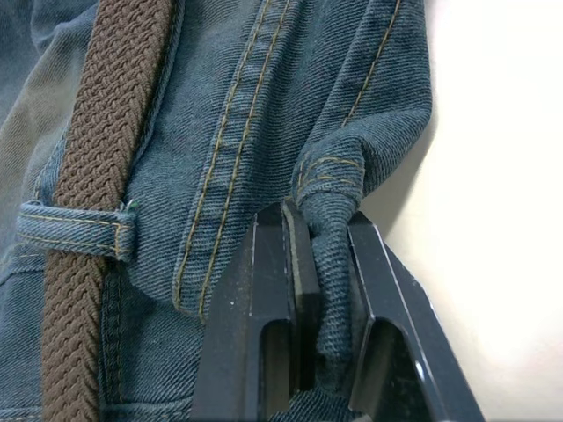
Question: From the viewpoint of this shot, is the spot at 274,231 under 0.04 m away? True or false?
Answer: false

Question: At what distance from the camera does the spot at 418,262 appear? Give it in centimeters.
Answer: 10 cm

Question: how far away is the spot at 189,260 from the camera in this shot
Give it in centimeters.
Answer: 9 cm

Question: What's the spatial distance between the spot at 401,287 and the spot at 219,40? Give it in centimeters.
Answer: 10 cm

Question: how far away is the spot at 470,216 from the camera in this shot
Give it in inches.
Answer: 4 in

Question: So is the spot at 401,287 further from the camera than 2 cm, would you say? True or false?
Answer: true

